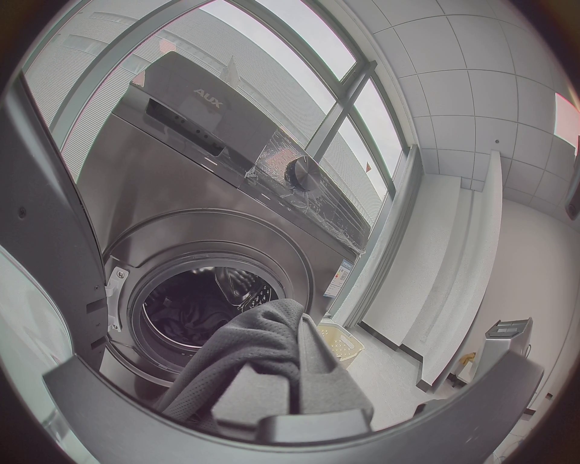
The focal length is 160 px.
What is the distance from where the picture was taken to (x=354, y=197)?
5.289 feet

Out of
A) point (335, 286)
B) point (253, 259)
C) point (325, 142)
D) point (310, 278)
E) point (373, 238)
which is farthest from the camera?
point (373, 238)

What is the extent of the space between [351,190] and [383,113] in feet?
3.87

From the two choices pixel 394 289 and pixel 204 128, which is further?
pixel 394 289

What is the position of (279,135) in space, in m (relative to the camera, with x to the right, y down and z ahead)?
(-0.017, -0.151, 0.222)

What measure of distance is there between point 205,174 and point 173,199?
2.08 inches

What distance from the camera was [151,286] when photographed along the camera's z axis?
17.7cm

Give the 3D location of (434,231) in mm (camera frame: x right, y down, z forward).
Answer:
(2164, 5, 1823)

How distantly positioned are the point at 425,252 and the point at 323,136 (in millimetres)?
2150

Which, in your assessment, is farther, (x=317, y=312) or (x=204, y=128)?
(x=317, y=312)

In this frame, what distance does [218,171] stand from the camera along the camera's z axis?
18.9cm

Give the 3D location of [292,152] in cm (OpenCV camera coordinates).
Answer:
(0.4, -13.0, 24.1)

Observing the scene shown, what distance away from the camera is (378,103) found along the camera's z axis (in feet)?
4.54

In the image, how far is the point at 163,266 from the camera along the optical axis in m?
0.18

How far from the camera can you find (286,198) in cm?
25.0

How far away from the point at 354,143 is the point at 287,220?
1570mm

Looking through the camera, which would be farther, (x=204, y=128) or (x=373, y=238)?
(x=373, y=238)

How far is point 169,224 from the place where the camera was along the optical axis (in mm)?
178

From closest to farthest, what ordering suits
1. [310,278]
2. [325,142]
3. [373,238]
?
[310,278] < [325,142] < [373,238]

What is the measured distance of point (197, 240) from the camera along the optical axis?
20.6 centimetres

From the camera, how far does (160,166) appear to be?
0.15m

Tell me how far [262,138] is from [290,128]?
3.390 feet

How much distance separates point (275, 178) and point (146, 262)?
22.7 cm
